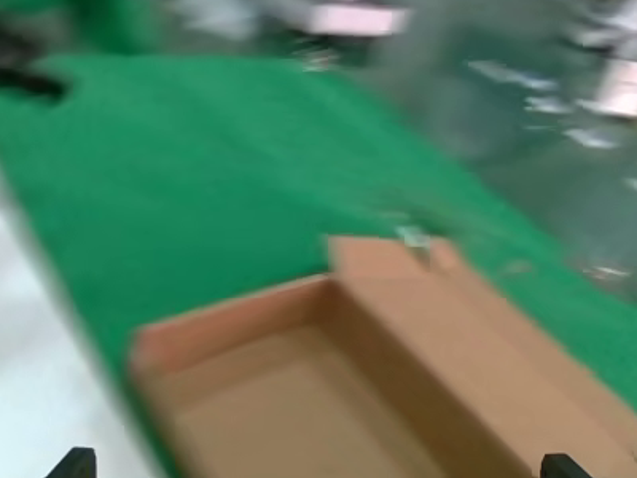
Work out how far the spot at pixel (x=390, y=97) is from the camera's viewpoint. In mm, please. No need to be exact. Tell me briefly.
2711 mm or so.
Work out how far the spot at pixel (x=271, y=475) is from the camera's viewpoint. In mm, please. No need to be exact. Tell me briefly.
About 409 mm.
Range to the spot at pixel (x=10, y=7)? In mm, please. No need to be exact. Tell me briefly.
About 1223 mm from the camera.
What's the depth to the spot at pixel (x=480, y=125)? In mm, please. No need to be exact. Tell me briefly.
The depth is 2773 mm.
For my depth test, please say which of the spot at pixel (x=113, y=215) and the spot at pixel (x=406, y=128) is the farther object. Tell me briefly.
The spot at pixel (x=406, y=128) lies farther out.
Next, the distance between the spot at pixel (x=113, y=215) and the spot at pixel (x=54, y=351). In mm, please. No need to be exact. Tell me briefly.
roughly 162 mm
